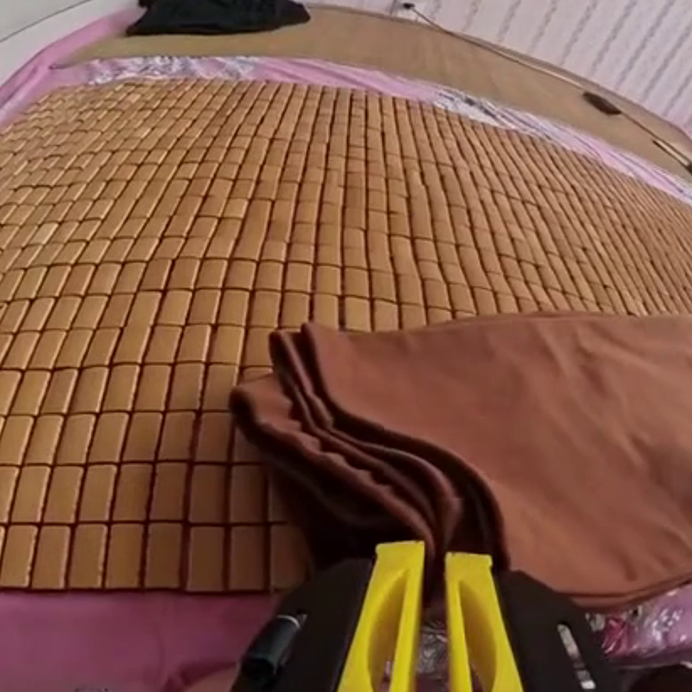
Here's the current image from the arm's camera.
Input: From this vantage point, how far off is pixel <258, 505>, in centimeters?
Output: That's 30.5 centimeters.
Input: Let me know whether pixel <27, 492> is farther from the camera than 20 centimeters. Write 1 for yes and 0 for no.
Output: 1
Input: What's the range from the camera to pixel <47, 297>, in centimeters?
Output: Somewhere near 43.4 centimeters.
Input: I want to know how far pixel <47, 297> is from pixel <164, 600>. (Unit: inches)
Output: About 12.7 inches.
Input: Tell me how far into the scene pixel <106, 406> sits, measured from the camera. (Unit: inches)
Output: Its depth is about 13.8 inches.
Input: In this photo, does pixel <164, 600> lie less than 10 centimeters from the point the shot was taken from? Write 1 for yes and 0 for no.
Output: 0
